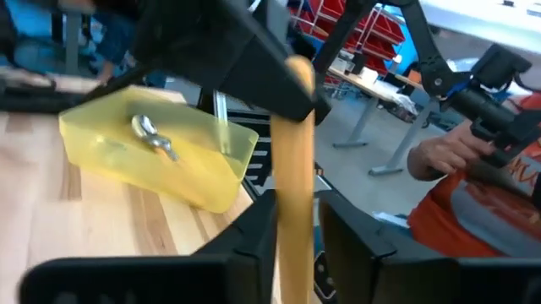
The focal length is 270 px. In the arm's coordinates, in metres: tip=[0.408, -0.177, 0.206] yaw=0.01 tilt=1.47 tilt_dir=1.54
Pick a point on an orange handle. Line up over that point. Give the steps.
Orange handle: pixel (295, 182)
Going straight down, the gripper lands: below the picture
Error right in the picture ~ -0.007 m
Error up in the picture ~ -0.009 m (measured in the arm's xy plane; from this camera angle, the point appears above the landing spot)
Picture right, in the arm's axes = (cos(yaw), sin(yaw)) = (cos(0.01), sin(0.01)) = (1.000, 0.010)
Picture up, in the arm's axes = (-sin(yaw), cos(yaw)) = (-0.010, 1.000)
Move = error right * picture right + error up * picture up = -0.007 * (1.000, 0.010) + (-0.009) * (-0.010, 1.000) = (-0.007, -0.009) m
Target = tip + move = (0.408, -0.177) + (-0.007, -0.009) = (0.401, -0.186) m
Distance to move = sqrt((-0.007)**2 + (-0.009)**2) = 0.011 m
Lined up before the move (within 0.02 m)? 0.011 < 0.02, so yes
